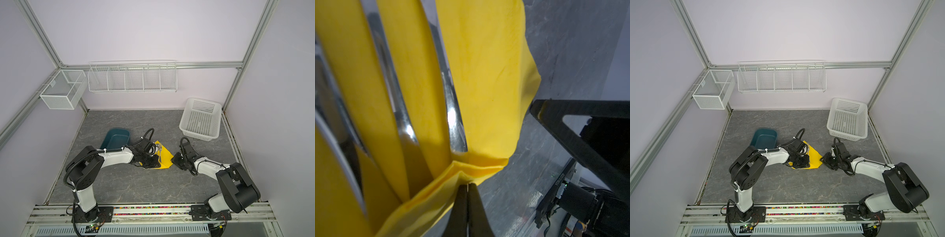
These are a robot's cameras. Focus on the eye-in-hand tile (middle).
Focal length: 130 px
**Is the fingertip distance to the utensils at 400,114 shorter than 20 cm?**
Yes

